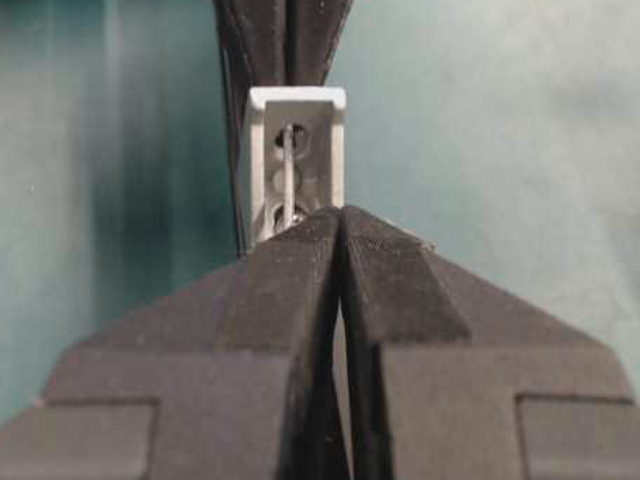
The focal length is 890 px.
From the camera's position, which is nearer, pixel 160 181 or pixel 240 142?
pixel 240 142

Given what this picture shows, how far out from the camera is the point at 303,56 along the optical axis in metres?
0.18

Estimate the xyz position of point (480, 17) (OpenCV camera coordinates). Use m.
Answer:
(0.054, -0.075, 0.300)

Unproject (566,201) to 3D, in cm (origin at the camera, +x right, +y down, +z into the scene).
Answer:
(7.0, -1.1, 25.4)

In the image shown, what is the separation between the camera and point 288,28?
7.08 inches

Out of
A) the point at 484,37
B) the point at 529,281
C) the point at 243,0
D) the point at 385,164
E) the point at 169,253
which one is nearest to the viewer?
the point at 529,281

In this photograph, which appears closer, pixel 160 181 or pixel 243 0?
pixel 243 0

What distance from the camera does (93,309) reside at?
140 mm

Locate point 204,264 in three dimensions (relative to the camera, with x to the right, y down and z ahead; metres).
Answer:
(-0.029, 0.006, 0.221)

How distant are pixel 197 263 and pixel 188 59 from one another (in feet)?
0.24

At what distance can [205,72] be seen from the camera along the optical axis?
261 millimetres

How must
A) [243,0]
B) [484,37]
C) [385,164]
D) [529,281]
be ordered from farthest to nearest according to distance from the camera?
[484,37] > [385,164] > [243,0] > [529,281]

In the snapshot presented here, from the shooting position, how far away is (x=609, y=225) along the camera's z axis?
251 millimetres

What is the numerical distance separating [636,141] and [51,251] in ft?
0.58

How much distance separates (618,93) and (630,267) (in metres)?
0.07

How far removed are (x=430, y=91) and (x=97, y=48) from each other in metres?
0.10

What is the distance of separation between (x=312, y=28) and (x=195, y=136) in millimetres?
76

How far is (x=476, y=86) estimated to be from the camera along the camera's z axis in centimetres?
27.8

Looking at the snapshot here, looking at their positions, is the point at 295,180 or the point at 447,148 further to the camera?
the point at 447,148

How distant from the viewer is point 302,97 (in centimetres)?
17.1

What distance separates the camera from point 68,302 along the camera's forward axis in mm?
129

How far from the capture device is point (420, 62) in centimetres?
28.1

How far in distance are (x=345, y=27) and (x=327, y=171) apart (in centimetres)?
12.0
